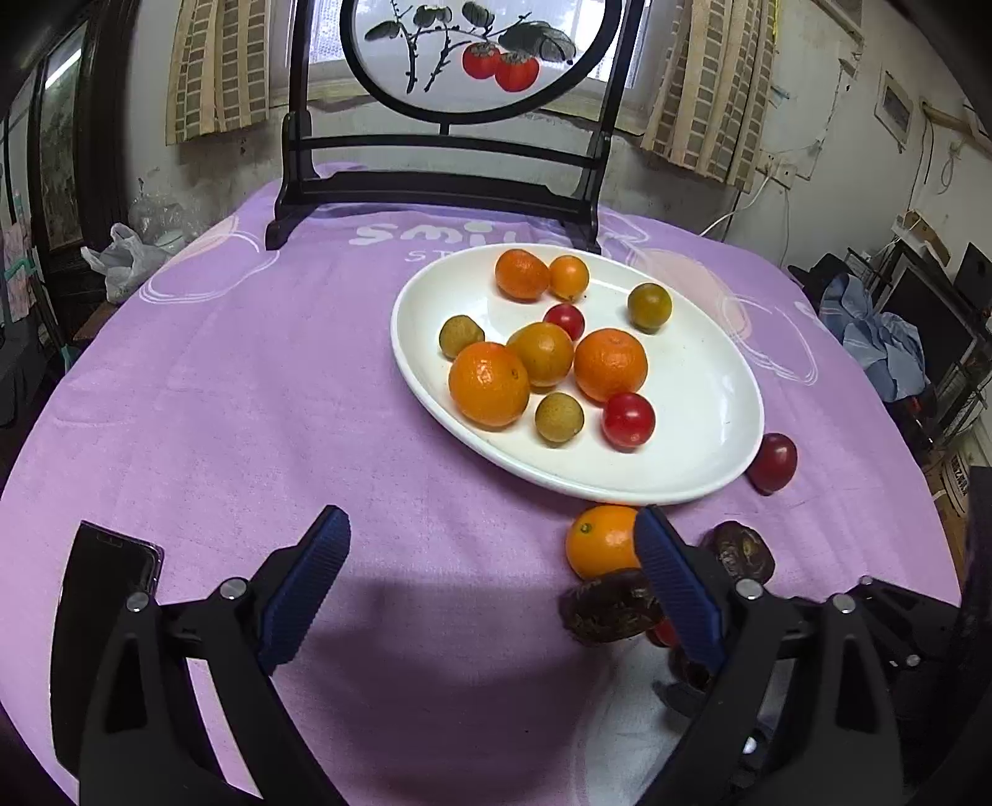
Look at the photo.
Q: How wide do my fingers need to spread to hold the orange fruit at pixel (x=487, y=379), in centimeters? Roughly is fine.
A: 4 centimeters
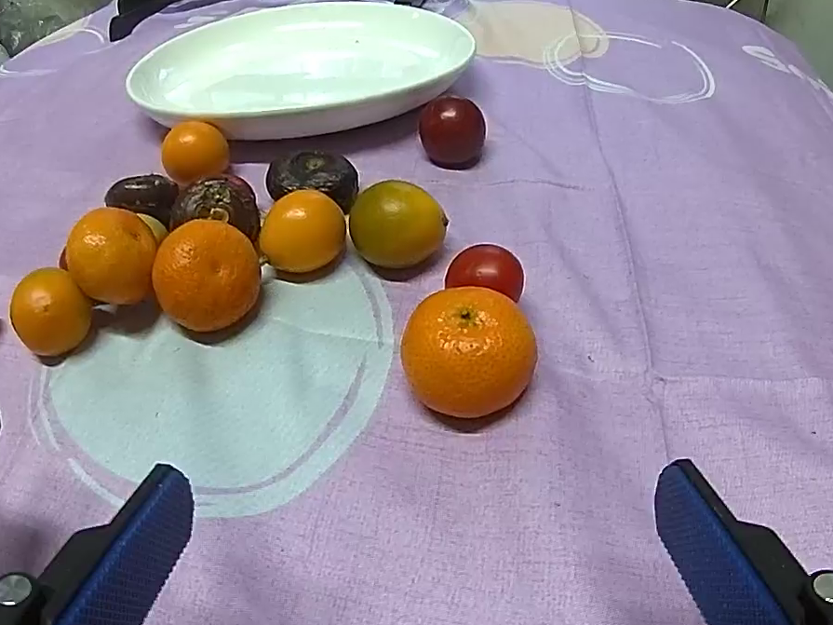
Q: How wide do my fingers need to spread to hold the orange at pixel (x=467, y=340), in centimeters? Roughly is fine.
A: 4 centimeters
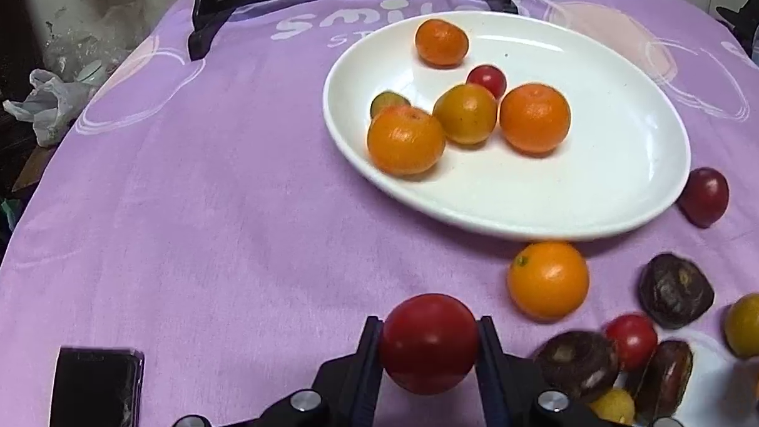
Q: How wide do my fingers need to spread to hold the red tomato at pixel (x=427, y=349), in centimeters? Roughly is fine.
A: 3 centimeters
